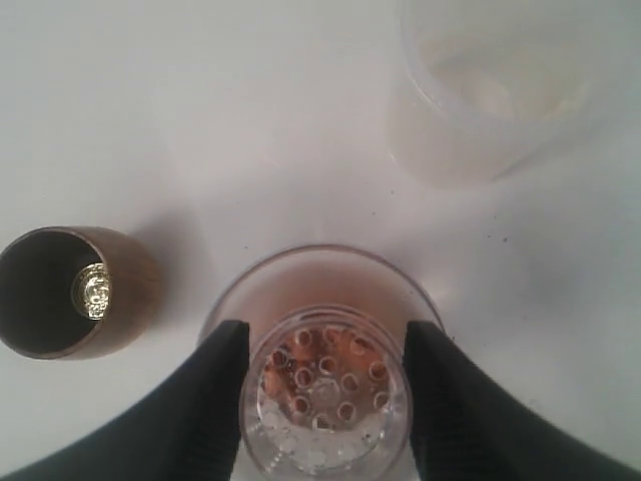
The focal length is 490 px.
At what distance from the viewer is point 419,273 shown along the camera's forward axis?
0.974ft

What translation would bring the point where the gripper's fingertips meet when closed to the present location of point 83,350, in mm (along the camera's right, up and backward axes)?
(-109, -28, -107)

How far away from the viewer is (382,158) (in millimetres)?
304

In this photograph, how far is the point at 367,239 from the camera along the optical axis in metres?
0.30

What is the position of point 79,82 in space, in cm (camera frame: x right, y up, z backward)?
(-15.4, 8.7, -31.9)

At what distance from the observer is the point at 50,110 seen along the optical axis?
1.043 ft

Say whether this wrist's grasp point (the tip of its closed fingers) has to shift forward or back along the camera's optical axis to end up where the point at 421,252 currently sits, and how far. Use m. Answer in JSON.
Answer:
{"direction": "forward", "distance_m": 0.178}

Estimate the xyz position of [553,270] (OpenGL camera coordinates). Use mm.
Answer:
(137, -30, -292)

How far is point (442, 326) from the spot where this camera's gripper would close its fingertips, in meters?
0.19

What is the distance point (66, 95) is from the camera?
1.045ft

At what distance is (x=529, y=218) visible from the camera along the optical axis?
29.6 cm

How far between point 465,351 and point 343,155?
5.40 inches

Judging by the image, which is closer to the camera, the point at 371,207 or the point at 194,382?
the point at 194,382

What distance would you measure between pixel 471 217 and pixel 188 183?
17.5 cm

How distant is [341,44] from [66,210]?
7.92 inches

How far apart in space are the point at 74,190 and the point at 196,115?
0.09 m

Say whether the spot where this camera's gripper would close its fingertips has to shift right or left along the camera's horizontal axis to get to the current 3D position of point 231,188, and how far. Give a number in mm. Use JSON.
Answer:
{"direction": "left", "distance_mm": 56}

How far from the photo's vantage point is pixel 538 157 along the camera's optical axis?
11.78 inches

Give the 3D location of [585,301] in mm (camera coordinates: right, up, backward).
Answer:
(155, -48, -290)

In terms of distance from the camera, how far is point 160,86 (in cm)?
31.6

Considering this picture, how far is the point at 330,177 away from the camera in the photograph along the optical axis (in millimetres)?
305

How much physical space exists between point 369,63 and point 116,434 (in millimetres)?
277

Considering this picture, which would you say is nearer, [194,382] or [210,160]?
[194,382]

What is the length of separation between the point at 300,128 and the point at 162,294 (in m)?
0.13

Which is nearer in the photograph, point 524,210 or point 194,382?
point 194,382
